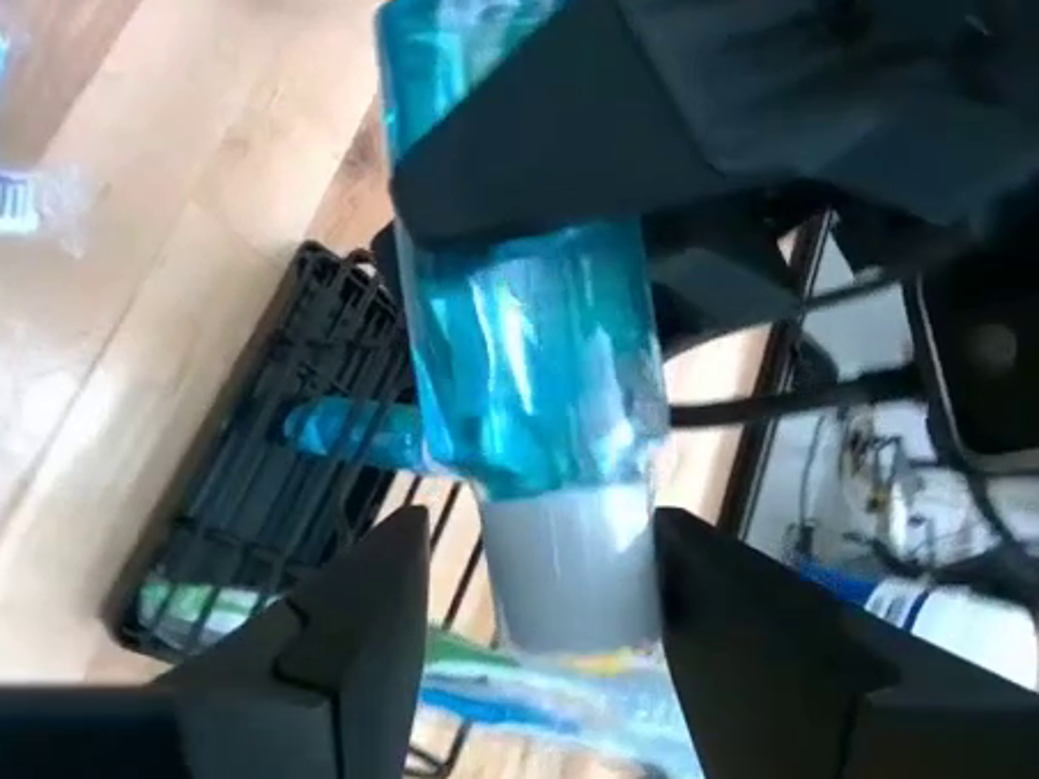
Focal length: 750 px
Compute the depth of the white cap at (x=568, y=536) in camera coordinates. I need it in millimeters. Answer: Approx. 94 millimeters
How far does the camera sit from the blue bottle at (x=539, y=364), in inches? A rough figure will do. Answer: Approx. 4 inches
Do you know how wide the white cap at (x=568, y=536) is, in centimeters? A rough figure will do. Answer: Approx. 2 centimeters
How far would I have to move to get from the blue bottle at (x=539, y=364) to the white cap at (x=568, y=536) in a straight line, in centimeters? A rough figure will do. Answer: Approx. 2 centimeters
